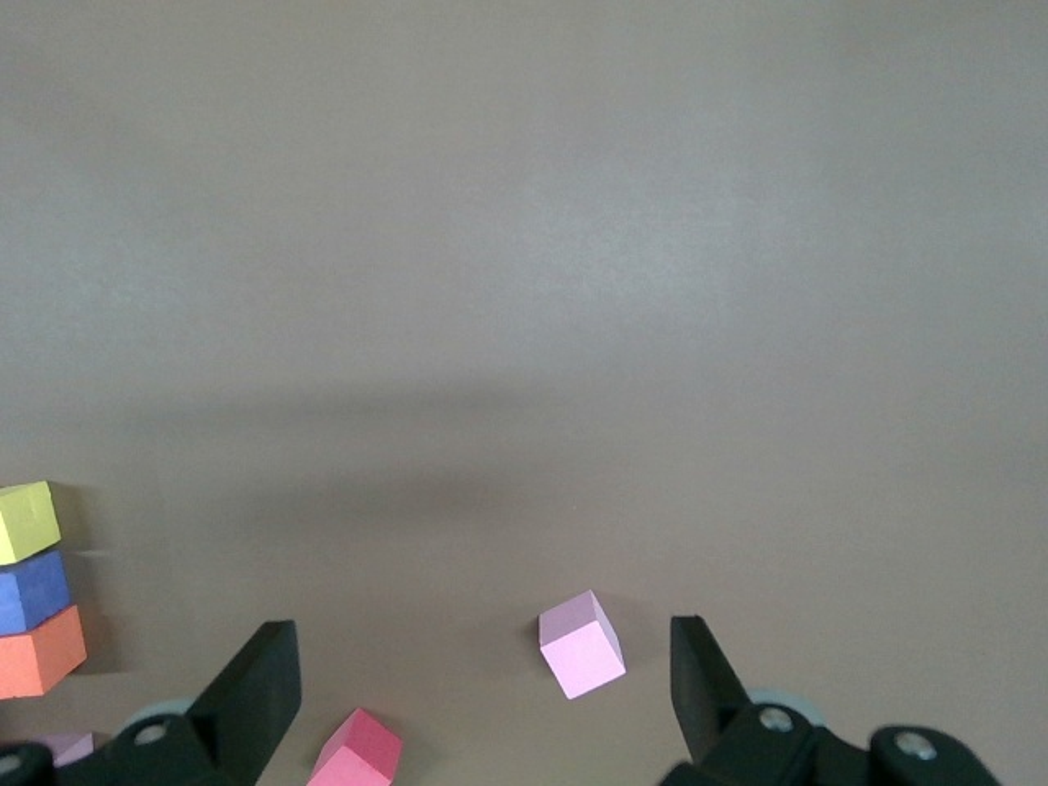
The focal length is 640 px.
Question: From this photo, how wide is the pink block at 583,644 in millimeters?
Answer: 70

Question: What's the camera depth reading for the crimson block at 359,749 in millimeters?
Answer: 605

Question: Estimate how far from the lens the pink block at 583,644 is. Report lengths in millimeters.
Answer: 578

